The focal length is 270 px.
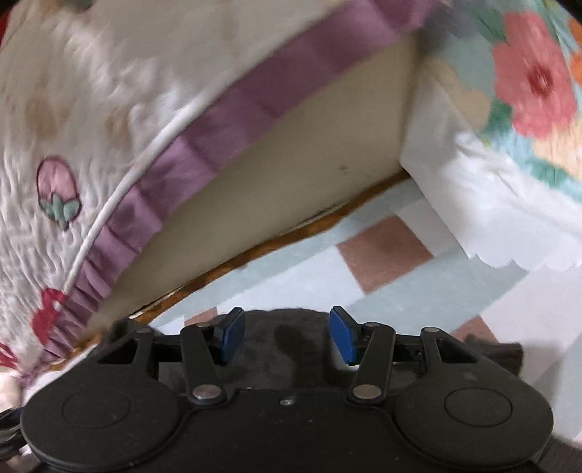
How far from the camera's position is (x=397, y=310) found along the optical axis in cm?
18.6

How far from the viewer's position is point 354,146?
0.252m

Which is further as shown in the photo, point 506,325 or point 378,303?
point 378,303

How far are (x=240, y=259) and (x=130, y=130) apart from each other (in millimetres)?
179

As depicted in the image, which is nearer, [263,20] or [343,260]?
[263,20]

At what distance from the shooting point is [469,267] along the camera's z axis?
7.06 inches

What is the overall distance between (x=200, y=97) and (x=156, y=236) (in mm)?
149

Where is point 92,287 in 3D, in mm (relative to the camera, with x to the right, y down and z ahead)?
(-251, 46, 280)

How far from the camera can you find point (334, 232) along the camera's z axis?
267 millimetres

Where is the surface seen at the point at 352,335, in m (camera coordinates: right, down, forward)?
(0.023, 0.031, 0.095)

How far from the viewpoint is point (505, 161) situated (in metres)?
0.209

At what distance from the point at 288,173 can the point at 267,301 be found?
0.401 ft

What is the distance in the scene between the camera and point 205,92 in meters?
0.187

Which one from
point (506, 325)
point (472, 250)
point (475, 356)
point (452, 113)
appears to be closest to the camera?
point (475, 356)

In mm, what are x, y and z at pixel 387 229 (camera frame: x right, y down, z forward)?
(92, -20, 240)

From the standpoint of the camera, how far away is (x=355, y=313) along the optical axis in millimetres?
201

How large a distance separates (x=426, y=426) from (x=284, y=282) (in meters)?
0.211

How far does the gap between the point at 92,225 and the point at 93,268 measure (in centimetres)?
6.0

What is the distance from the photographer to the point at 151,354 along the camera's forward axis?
71 millimetres

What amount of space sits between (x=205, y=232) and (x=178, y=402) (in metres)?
0.238

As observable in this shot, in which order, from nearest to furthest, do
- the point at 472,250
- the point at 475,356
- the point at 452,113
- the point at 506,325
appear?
the point at 475,356 < the point at 506,325 < the point at 472,250 < the point at 452,113

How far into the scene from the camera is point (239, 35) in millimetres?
164

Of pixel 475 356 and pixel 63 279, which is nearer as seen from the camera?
pixel 475 356
